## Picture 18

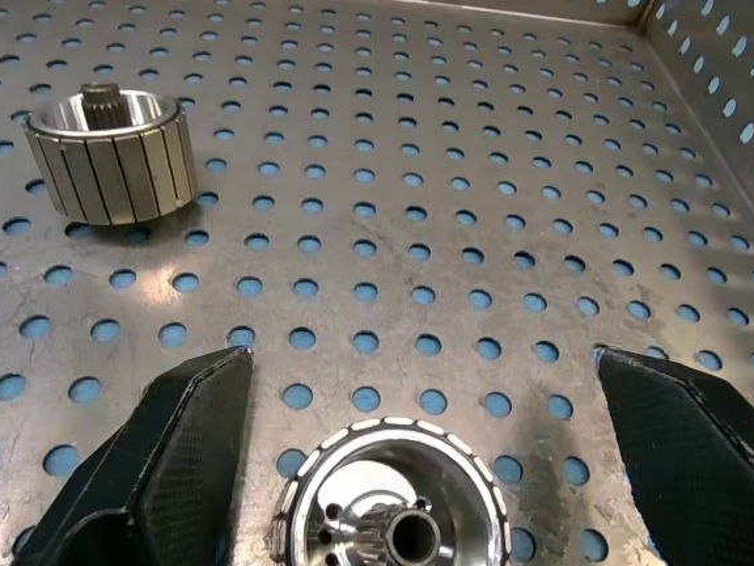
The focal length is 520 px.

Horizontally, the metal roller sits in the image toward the left.
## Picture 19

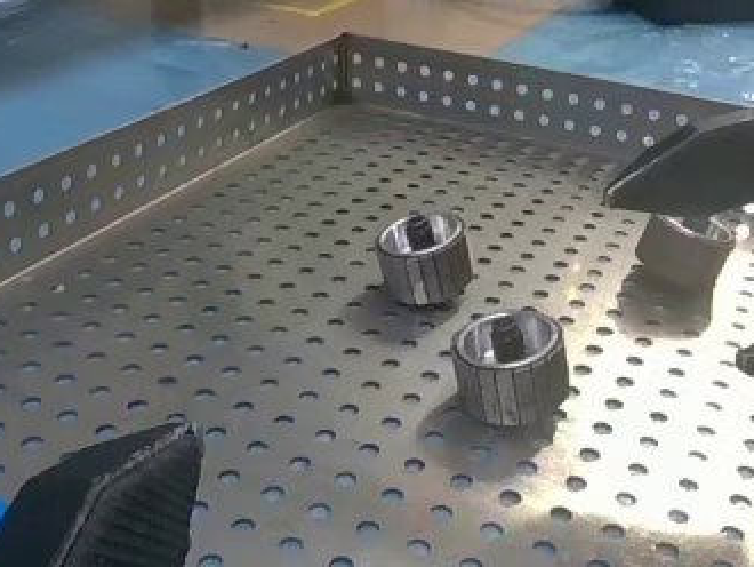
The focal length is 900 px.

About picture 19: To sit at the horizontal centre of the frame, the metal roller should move left.
